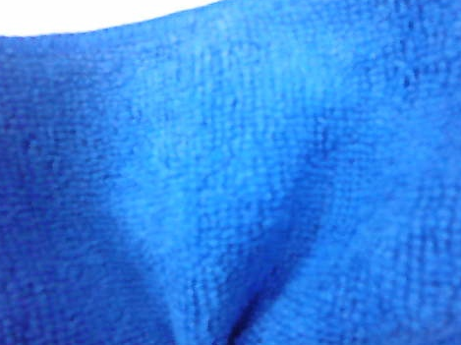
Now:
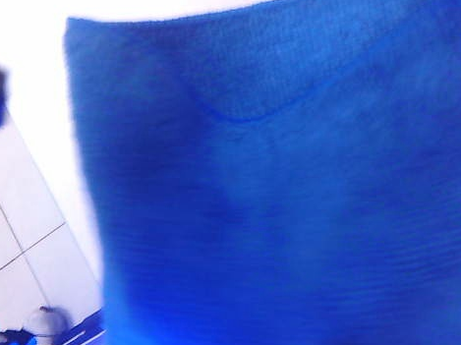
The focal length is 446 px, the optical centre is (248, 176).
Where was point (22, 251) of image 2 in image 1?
out of view
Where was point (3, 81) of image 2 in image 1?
out of view
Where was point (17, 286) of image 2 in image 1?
out of view
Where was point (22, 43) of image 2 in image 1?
out of view
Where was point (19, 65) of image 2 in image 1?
out of view
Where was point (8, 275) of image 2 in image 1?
out of view
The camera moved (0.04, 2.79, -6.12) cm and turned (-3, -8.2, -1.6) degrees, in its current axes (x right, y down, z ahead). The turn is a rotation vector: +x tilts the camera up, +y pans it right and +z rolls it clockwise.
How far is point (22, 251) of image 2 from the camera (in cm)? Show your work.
In image 1: out of view, so can't triangulate
Depth by eye ≈ 112.4 cm
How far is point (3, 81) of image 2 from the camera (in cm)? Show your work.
In image 1: out of view, so can't triangulate
Depth by eye ≈ 8.3 cm
